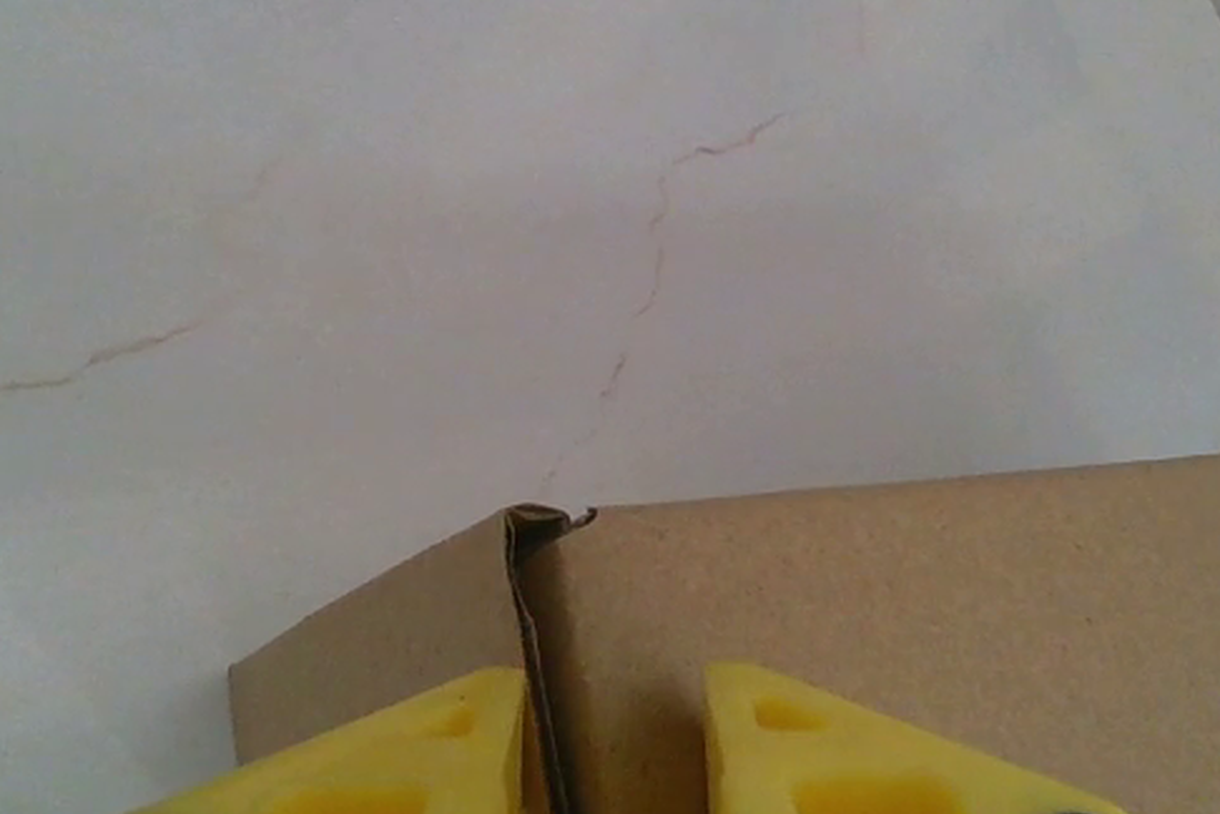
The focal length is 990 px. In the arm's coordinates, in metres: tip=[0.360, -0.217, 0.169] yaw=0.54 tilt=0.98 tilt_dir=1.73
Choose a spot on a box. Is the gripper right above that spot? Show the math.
Box: at (1166, 636)
Spot straight below the gripper: (610, 720)
Error right in the image ≈ 0.093 m
Error up in the image ≈ 0.014 m
Image right, in the arm's axes = (cos(yaw), sin(yaw)) = (cos(0.54), sin(0.54)) = (0.858, 0.514)
Image up, in the arm's axes = (-sin(yaw), cos(yaw)) = (-0.514, 0.858)
Move = error right * image right + error up * image up = 0.093 * (0.858, 0.514) + 0.014 * (-0.514, 0.858) = (0.073, 0.060) m
Goal = tip + move = (0.360, -0.217) + (0.073, 0.060) = (0.433, -0.157) m
Distance to move = sqrt(0.073^2 + 0.060^2) = 0.094 m
Lined up (within 0.02 m)? 0.094 >= 0.02, so no
